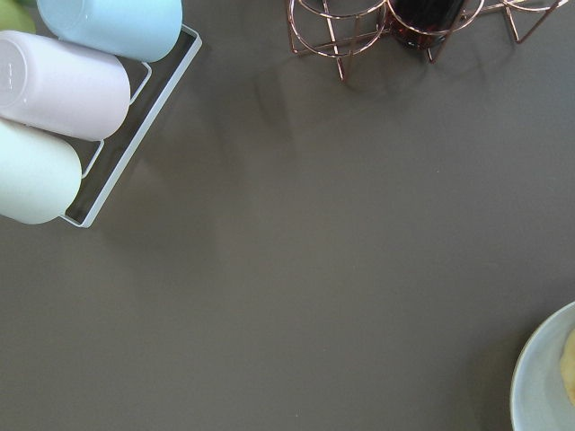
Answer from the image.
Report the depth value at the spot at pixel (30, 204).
31.5 centimeters

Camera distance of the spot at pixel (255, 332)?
40.2 centimeters

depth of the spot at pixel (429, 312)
39.4 centimeters

